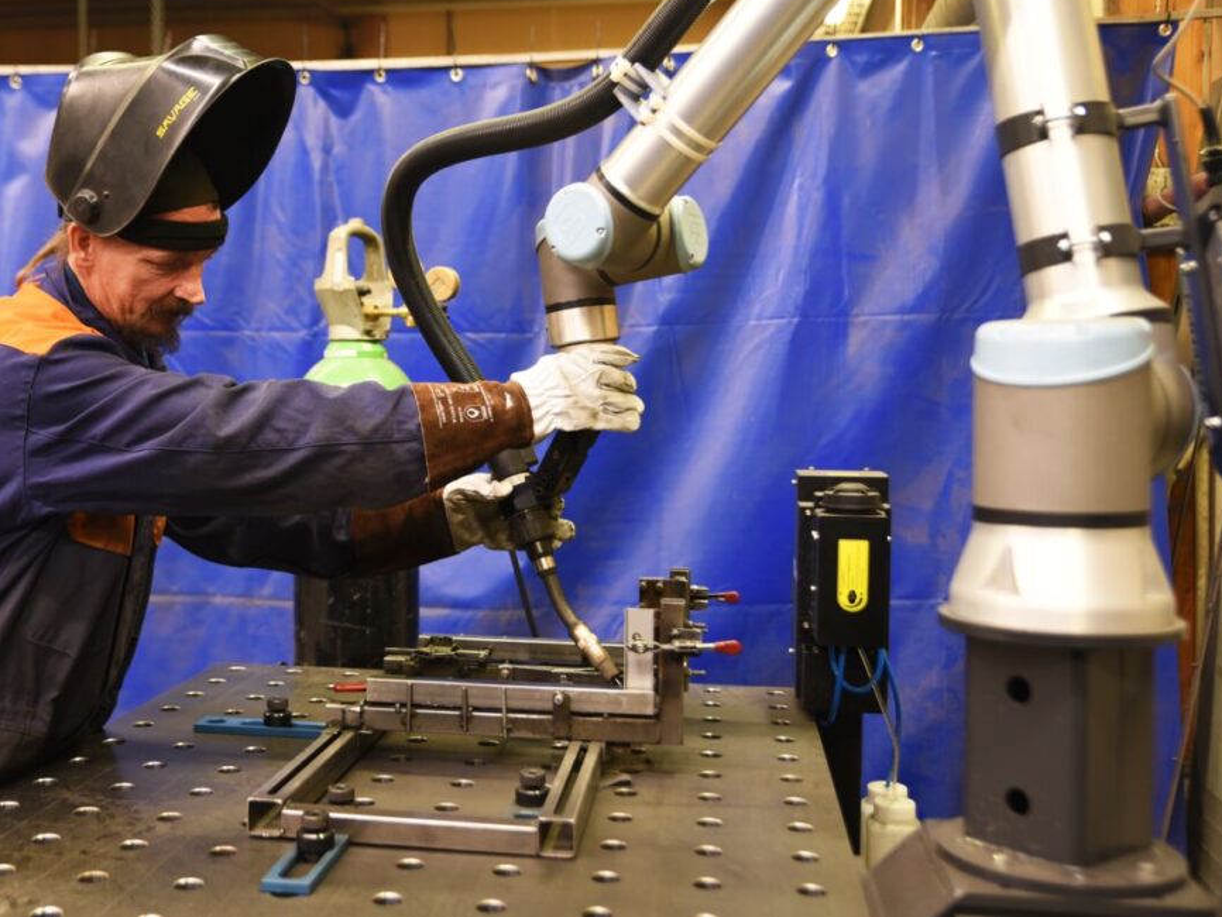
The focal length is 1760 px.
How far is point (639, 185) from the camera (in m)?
1.960
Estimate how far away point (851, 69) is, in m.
3.548
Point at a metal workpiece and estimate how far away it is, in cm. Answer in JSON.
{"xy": [545, 679], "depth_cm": 232.2}
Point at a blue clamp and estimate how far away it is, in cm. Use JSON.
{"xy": [257, 728], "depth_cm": 238.6}
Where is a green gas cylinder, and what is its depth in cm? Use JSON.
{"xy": [346, 363], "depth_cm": 315.4}
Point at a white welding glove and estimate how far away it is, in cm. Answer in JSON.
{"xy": [486, 512], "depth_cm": 250.9}
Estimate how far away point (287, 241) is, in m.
3.806
